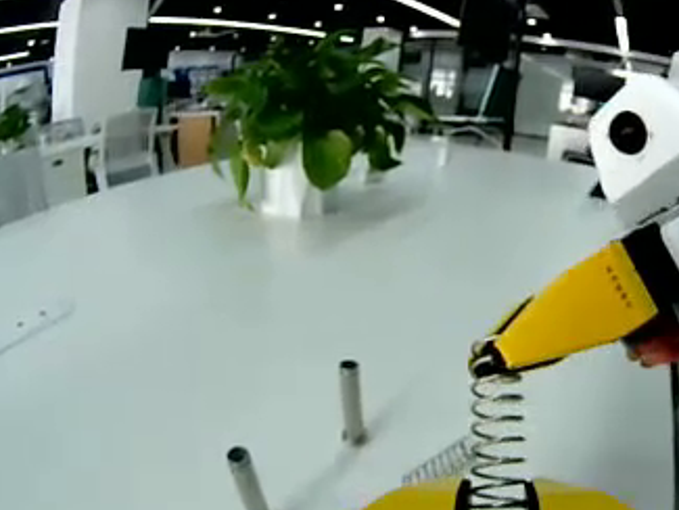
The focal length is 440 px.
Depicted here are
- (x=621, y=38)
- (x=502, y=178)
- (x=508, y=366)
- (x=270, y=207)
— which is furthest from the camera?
(x=621, y=38)

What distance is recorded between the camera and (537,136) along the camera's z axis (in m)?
5.38

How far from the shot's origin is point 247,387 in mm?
321

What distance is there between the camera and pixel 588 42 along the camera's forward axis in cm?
487.3

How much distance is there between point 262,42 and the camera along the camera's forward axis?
605.2 cm

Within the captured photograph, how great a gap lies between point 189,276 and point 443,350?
31.9 cm

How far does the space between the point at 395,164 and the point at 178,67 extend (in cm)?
595.4

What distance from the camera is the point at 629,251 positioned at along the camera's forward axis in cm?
11.2

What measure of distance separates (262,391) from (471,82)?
6.22 m

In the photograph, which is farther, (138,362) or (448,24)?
(448,24)

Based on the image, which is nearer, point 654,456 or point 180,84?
point 654,456

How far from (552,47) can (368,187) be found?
5.68 meters

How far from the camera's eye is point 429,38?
5939mm

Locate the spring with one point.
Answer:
(498, 431)

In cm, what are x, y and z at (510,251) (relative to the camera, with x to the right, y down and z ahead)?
(23.6, -0.6, 58.0)

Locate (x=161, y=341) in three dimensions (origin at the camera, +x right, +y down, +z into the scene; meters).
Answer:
(-0.169, 0.073, 0.381)

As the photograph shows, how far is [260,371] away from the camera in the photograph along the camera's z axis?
0.34 metres

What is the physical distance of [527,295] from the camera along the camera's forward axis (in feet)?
1.48
